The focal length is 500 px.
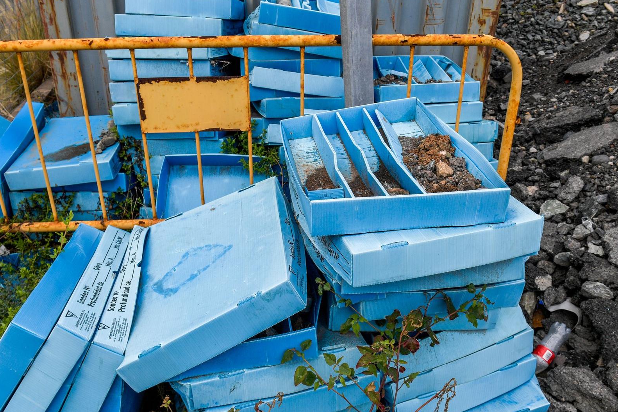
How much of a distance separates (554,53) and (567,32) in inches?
13.1

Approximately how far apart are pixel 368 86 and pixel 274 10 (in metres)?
1.02

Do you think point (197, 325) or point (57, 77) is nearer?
point (197, 325)

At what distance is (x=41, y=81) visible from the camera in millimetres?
5865

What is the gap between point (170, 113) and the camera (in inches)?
106

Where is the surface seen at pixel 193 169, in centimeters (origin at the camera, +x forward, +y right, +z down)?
(318, -74, -23)

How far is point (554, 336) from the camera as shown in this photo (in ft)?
8.67

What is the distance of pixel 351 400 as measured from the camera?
2.06m

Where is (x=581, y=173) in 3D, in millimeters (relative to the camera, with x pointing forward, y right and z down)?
(3380, 1840, -218)

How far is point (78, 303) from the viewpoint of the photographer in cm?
203

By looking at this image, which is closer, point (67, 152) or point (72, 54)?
point (67, 152)

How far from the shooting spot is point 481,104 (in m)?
3.25

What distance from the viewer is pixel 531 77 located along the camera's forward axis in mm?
4908

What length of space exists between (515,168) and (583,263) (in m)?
1.10

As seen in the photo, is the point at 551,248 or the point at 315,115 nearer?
the point at 315,115

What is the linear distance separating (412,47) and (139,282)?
189 cm

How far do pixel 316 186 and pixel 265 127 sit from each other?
61.3 inches

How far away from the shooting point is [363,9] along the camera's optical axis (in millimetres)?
2537

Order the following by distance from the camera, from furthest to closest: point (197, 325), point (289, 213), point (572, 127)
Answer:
point (572, 127) → point (289, 213) → point (197, 325)

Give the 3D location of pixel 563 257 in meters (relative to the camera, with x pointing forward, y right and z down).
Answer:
(2.94, 1.50, 0.31)

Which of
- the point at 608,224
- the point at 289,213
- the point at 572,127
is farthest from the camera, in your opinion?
the point at 572,127

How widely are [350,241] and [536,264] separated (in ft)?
5.81

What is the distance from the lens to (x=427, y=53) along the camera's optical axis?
4.56m
